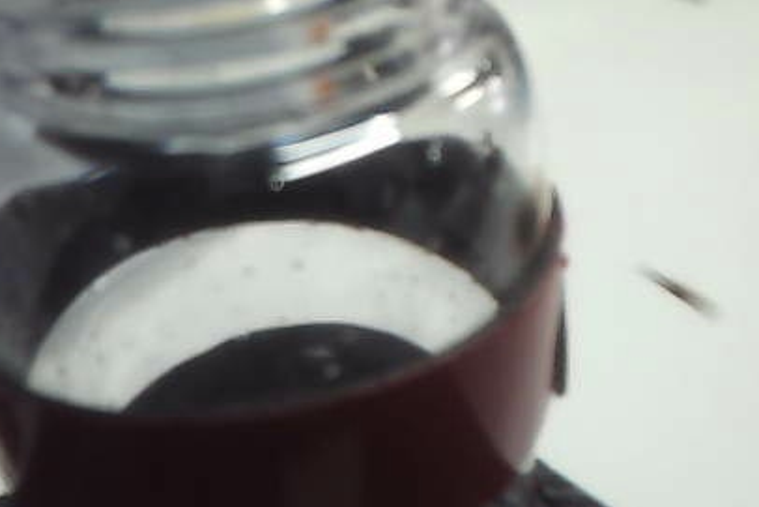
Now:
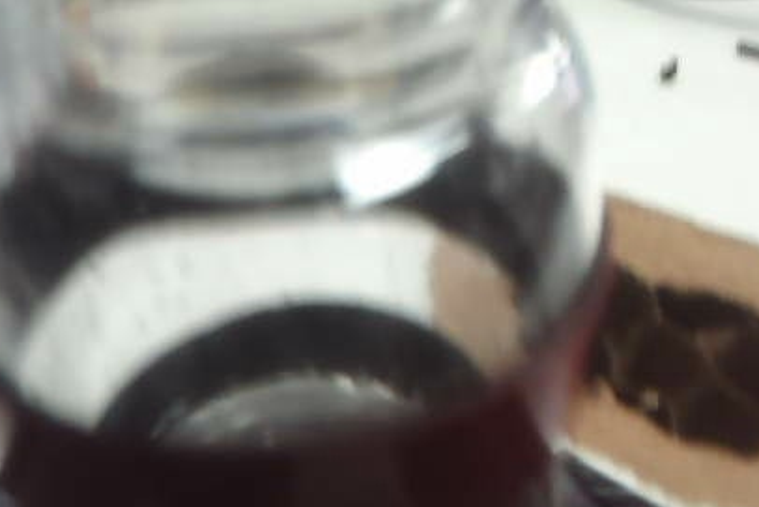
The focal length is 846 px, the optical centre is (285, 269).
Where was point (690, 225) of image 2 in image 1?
out of view
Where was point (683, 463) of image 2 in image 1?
out of view
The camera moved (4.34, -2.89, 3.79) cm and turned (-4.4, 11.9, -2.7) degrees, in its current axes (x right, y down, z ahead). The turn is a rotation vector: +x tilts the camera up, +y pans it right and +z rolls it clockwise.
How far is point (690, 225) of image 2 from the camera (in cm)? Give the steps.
In image 1: out of view, so can't triangulate
Depth by eye ≈ 22.3 cm
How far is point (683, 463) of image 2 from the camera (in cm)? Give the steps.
In image 1: out of view, so can't triangulate
Depth by eye ≈ 17.0 cm
